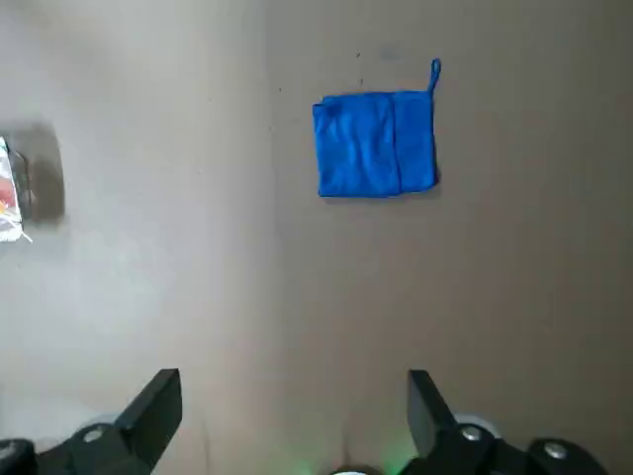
Operator: Quick one: depth of the point at (403, 308) in cm?
Robot: 60.3 cm.
Operator: Estimate the camera's range to the point at (444, 220). (in cm)
Robot: 57.8 cm.
Operator: distance from camera to the point at (239, 324) in cm?
Robot: 61.4 cm.
Operator: How far back from the lens is the point at (146, 315) in cm?
Robot: 61.6 cm.
Operator: Give me the direct distance from the point at (146, 315) to the point at (195, 259). (in cm)
Robot: 12.5 cm.
Operator: From where this photo was taken, how far away is the point at (62, 95) in cm?
Robot: 56.3 cm.
Operator: For this image, determine the depth of the point at (400, 125). (in cm)
Robot: 55.1 cm.
Operator: How far does the point at (444, 220) sit from the point at (62, 95) in cm?
Robot: 59.9 cm.
